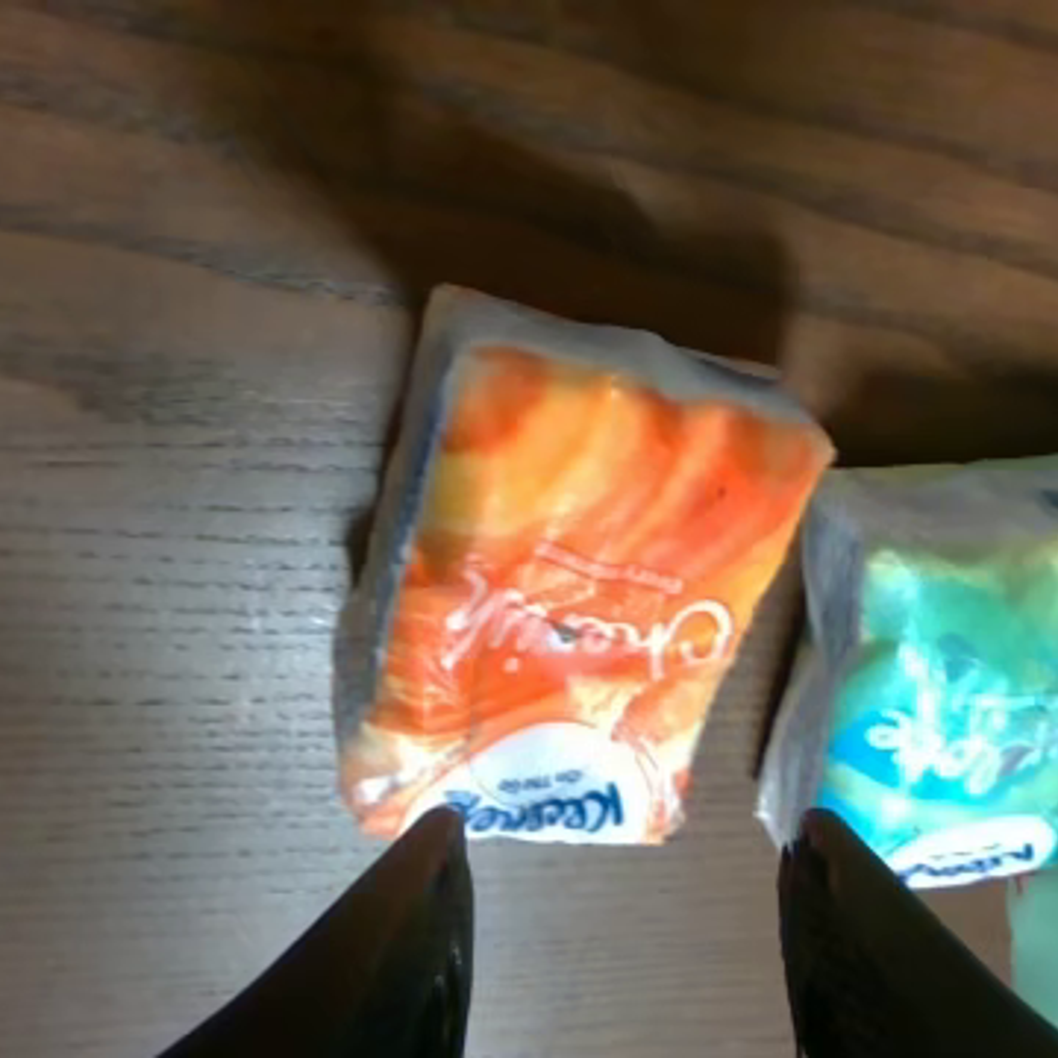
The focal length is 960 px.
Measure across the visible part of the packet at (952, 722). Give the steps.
True span ≈ 7.1 cm
Edge pixels: (925, 885), (997, 462)
Span in the image = sqrt((997 - 925)^2 + (885 - 462)^2) = 429 px
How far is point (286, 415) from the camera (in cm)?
13.1
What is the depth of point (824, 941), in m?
0.071
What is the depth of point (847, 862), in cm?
7.7
